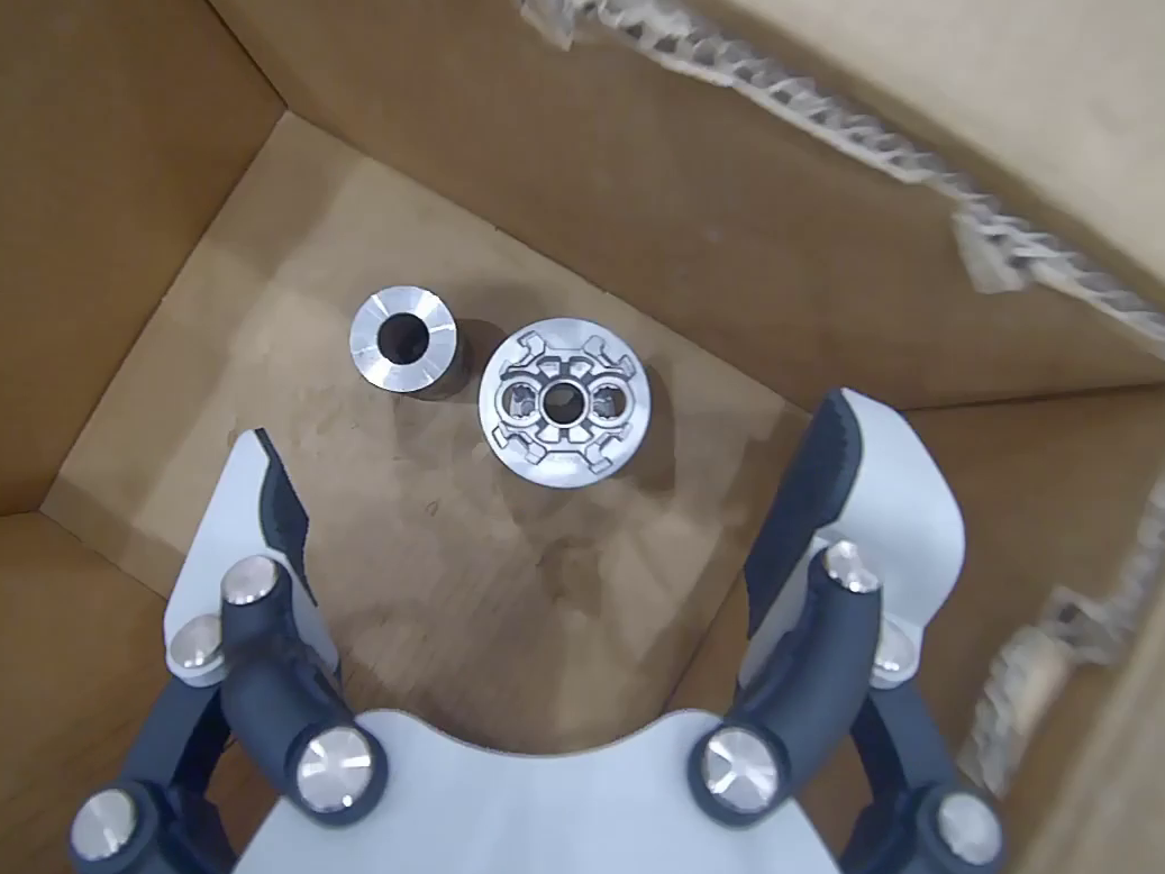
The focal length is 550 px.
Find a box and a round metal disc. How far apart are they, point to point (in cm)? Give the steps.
Box: at (911, 97), depth ≈ 9.4 cm
Round metal disc: at (402, 331), depth ≈ 20.3 cm
Offset in the image plane ≈ 12.8 cm
Depth offset = 20.3 - 9.4 = 10.9 cm
Total distance = √(offset in the image plane² + depth offset²) = √(12.8² + 10.9²) = 16.8 cm
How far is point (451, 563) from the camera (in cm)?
23.8
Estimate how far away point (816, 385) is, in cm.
21.4
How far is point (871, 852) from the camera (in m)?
0.067
